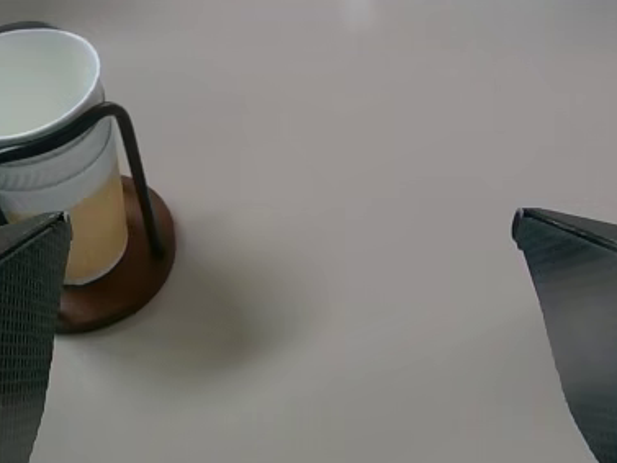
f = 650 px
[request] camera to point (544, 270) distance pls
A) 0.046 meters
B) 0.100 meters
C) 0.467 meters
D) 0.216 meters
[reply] B) 0.100 meters
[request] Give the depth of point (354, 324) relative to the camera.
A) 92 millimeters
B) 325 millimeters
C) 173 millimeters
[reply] B) 325 millimeters
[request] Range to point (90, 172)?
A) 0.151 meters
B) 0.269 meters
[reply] B) 0.269 meters
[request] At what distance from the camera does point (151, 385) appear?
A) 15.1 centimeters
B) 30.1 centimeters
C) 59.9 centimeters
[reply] B) 30.1 centimeters
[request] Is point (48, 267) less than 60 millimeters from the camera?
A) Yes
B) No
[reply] B) No
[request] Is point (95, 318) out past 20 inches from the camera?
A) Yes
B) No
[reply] B) No
